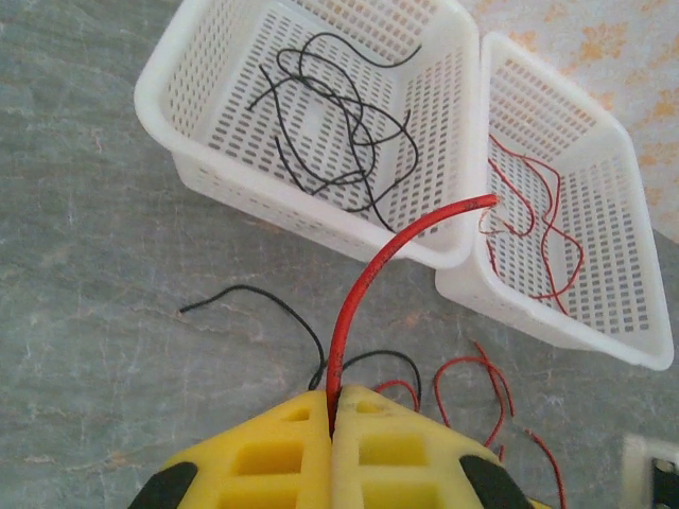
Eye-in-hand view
**how much further is the point at (x=292, y=278) than the point at (x=53, y=431) from the cam**
4.5 in.

**how far is it the point at (x=457, y=425) to the point at (x=563, y=204)**
14.2 in.

**Estimate the distance between the camera and the point at (x=571, y=478).**
17.1 in.

**Please give distance of the point at (x=571, y=478) from the point at (x=292, y=278).**
14.3 in.

**How far off is the point at (x=385, y=36) from whoever took this picture?**
19.7 in.

**Which of the point at (x=240, y=467) or the point at (x=563, y=204) is the shorter distance from the camera?**
The point at (x=240, y=467).

**Give me the range from the camera to the point at (x=457, y=425).**
15.5 in.

**Estimate how far the point at (x=385, y=36) lies from the point at (x=53, y=431) in the physical scene.**
19.8 in.

